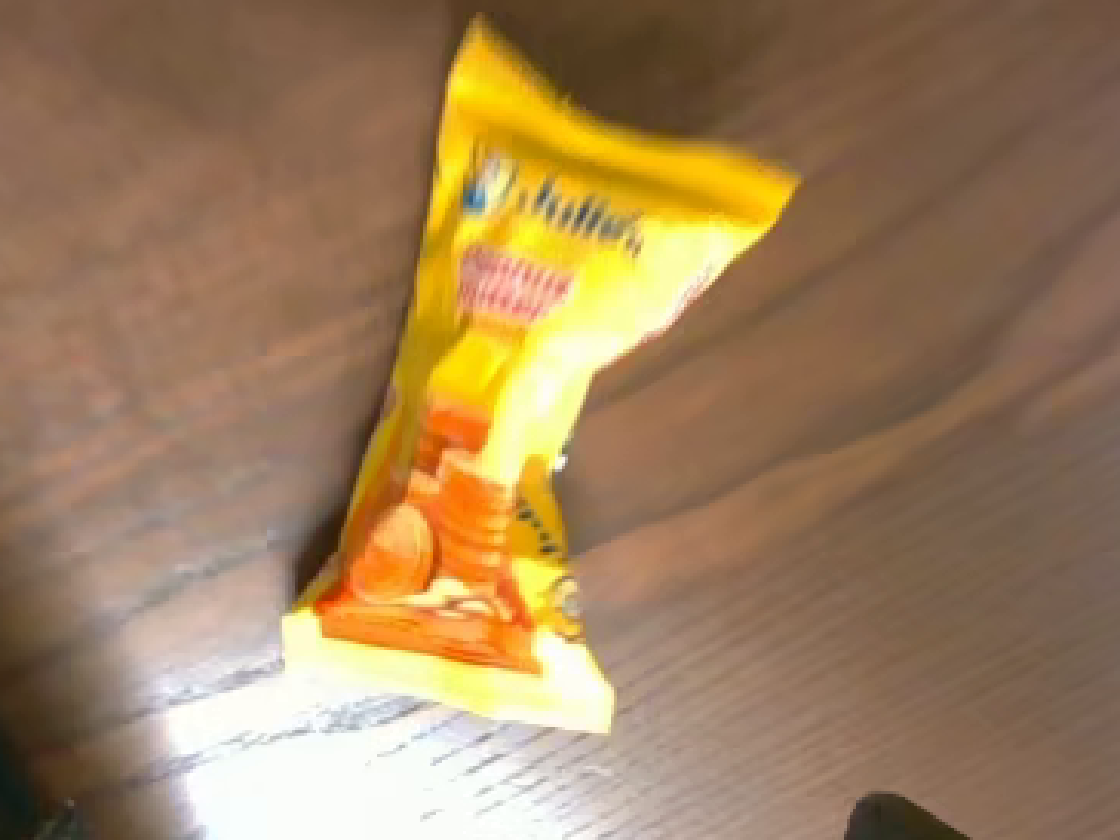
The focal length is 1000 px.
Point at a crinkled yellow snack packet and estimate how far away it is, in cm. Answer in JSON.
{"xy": [596, 219], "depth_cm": 16.5}
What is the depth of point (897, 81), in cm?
19.8
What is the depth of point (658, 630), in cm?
22.0
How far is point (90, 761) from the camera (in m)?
0.21
